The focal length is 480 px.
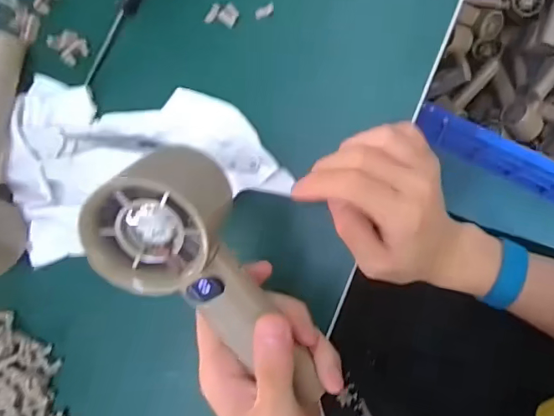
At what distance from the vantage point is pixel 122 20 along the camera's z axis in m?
0.335

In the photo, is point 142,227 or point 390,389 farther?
point 390,389

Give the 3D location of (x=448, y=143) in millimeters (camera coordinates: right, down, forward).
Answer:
(345, -127, 914)

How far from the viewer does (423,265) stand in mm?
300

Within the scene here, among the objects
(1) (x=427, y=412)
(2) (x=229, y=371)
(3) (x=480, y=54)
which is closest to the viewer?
(2) (x=229, y=371)

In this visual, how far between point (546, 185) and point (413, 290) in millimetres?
573

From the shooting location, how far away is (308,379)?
264mm

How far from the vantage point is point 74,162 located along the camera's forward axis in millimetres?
346

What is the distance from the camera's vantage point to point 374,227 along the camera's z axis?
0.940 ft

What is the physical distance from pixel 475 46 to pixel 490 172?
0.244 metres

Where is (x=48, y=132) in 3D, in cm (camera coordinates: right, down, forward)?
(-14.9, -5.0, 34.9)

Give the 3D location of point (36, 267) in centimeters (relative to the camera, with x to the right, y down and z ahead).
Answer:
(-16.1, 4.2, 35.7)

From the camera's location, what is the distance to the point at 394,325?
436 mm

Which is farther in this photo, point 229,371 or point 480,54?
point 480,54

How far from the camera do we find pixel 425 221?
0.275 m

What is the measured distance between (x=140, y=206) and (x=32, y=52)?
0.188 meters

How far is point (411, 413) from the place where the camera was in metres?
0.407

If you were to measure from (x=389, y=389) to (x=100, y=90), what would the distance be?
33.8cm

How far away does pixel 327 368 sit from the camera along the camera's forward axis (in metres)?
0.267

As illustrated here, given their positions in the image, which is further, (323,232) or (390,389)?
(390,389)

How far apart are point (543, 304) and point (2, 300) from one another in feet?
1.262

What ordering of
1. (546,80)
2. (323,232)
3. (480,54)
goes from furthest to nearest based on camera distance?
(480,54) → (546,80) → (323,232)

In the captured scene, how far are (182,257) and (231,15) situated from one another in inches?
6.81
